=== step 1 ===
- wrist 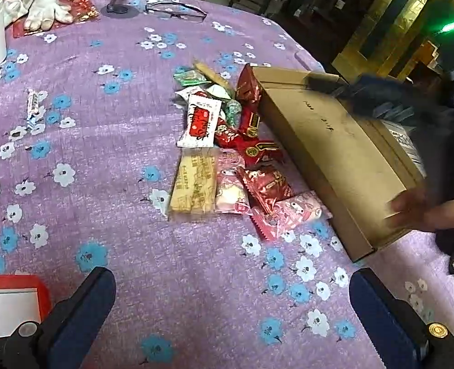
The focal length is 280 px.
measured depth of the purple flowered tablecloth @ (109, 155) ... 10 inches
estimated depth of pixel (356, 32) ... 75 inches
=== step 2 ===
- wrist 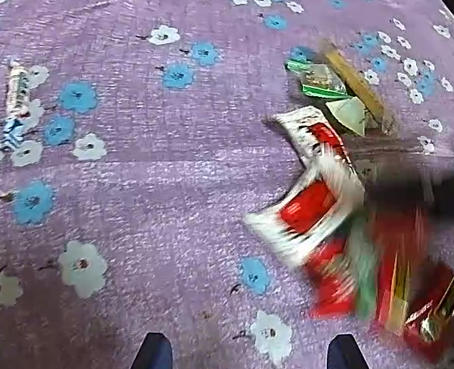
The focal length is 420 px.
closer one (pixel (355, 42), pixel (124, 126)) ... pixel (124, 126)
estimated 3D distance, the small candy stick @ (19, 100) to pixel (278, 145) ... 6 inches
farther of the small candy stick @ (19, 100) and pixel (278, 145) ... pixel (278, 145)
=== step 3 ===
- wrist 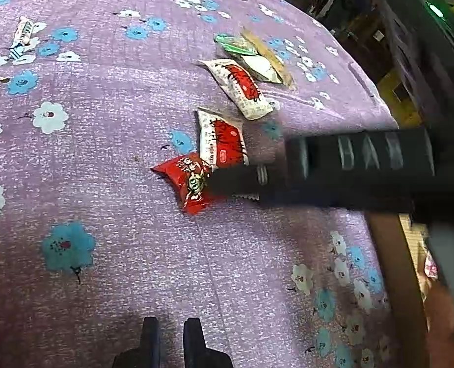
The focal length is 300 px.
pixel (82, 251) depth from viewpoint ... 5 inches
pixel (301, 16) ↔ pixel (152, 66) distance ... 20 inches
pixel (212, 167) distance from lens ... 7 inches
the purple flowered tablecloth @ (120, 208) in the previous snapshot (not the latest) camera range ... 8 inches
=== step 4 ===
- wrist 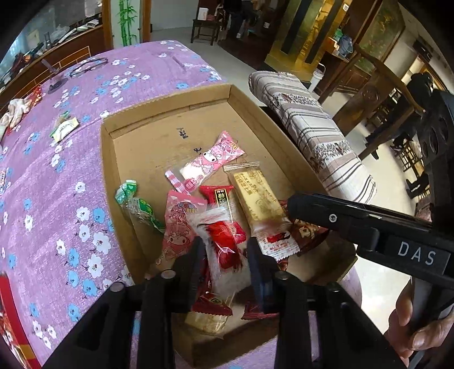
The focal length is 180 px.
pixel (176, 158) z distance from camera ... 8 inches
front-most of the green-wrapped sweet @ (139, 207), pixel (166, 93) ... the green-wrapped sweet @ (139, 207)
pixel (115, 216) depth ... 6 inches
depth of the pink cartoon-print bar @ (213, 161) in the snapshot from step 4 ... 8 inches
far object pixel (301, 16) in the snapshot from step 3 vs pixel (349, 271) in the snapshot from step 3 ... pixel (301, 16) in the snapshot from step 3
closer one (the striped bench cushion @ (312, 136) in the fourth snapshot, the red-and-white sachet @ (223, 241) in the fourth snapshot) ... the red-and-white sachet
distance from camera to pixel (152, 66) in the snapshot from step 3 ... 9 inches
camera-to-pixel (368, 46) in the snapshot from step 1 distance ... 72 inches
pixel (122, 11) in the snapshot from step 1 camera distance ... 18 inches
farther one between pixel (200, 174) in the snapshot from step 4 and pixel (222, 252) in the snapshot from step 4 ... pixel (200, 174) in the snapshot from step 4
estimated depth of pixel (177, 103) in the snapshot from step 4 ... 9 inches
